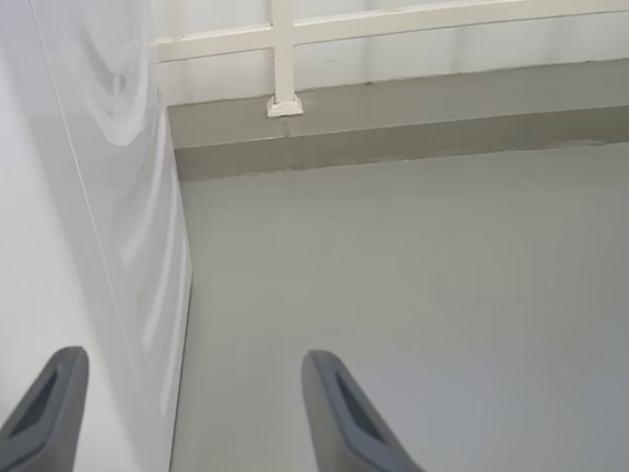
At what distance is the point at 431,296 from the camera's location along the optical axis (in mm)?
767

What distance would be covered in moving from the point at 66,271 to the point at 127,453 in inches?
7.17

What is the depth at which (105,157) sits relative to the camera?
37.0 cm

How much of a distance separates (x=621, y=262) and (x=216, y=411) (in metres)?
0.569

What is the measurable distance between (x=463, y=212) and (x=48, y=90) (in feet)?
2.503

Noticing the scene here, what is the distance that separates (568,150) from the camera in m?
1.107

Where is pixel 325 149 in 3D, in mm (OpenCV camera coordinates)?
(16, -158, 1066)

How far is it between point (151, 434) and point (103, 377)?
0.450ft

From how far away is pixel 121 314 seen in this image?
0.381m

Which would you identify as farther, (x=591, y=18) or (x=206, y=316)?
(x=591, y=18)

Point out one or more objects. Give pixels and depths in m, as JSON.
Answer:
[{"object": "white railing", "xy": [465, 4], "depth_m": 1.061}]

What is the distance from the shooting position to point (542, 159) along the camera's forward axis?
1.083m

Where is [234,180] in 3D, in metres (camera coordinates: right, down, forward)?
(-0.153, -0.106, 1.067)

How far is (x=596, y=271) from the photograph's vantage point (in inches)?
31.80

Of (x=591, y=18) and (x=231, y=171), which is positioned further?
(x=591, y=18)

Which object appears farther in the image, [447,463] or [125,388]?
[447,463]

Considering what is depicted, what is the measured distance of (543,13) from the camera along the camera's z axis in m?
1.072

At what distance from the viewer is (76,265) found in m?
0.307
